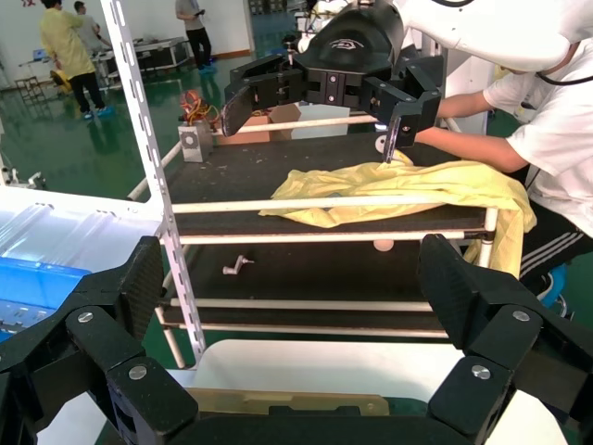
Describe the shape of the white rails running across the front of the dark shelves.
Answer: They are long, straight and rod-like.
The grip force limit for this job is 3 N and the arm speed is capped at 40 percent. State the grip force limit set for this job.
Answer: The grip force limit is 3 N.
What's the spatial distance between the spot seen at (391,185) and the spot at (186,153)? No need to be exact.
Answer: 3 ft
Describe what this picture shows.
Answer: Black gripper jaws frame a dark-shelved rack with a yellow cloth draped on it, while another robot gripper hangs above, a person in a white top reaches in from the right, and other people stand on a green floor in the background.
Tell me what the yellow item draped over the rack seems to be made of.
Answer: It seems to be made of soft fabric.
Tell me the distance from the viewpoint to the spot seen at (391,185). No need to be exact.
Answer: 4 ft
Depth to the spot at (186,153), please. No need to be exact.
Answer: 5 ft
